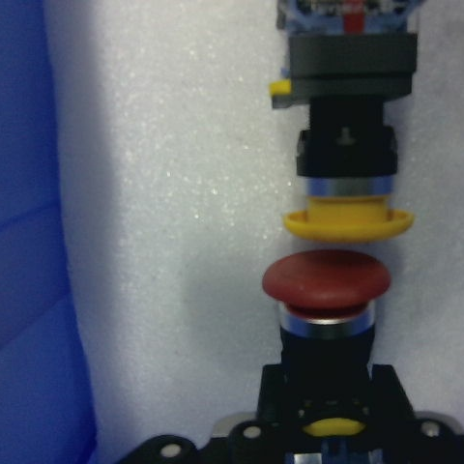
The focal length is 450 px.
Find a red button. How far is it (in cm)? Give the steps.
Position in the image: (321, 279)
Edge pixels: (263, 281), (390, 281)
Size in the image = 390 - 263 = 127 px
True size ~ 3.8 cm
Distance = focal length * true size / size in the image = 450 * 3.8 / 127 = 13.5 cm
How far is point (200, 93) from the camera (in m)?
0.143
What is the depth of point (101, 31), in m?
0.137
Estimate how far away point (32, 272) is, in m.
0.136
